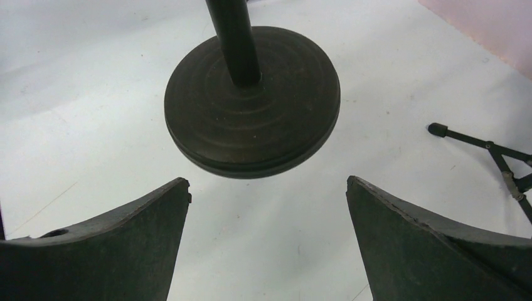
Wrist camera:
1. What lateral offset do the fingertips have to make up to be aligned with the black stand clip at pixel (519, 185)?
Estimate: 28.4 centimetres to the right.
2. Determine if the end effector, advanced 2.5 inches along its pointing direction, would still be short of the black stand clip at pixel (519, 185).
yep
